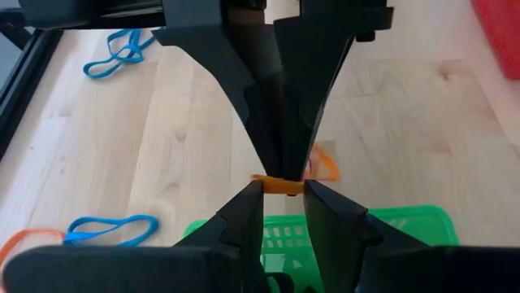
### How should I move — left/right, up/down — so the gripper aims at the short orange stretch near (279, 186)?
0.3 centimeters to the left and 0.3 centimeters up in the tool frame.

